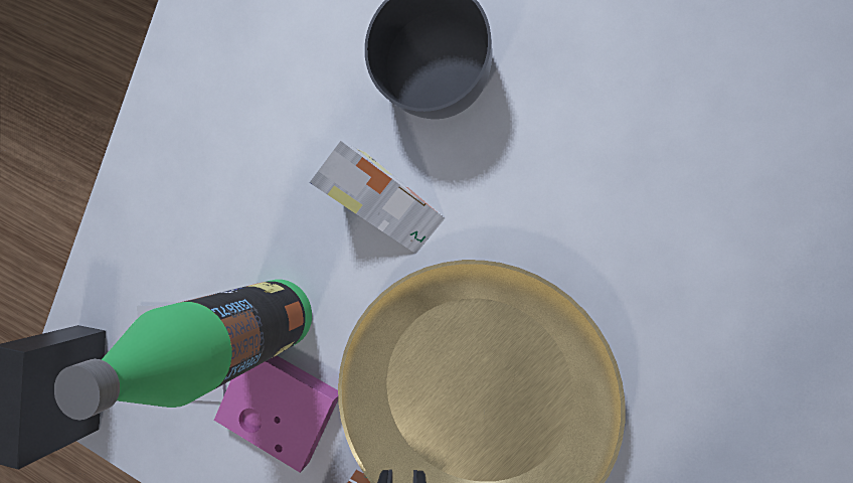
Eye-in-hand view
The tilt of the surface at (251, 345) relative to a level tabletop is 90°.
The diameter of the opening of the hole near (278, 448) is 0.8 cm.
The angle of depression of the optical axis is 78°.
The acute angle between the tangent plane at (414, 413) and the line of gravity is 90°.
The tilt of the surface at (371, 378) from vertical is 55°.
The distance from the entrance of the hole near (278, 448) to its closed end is 0.5 cm.
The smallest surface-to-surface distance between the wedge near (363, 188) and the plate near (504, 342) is 3.2 cm.
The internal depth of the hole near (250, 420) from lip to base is 0.6 cm.
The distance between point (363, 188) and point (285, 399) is 22.0 cm.
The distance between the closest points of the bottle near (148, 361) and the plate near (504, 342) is 4.9 cm.
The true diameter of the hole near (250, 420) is 2.5 cm.
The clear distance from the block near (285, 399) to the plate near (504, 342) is 1.5 cm.
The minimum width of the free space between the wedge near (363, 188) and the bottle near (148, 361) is 10.2 cm.
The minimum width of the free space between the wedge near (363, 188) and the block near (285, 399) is 15.7 cm.
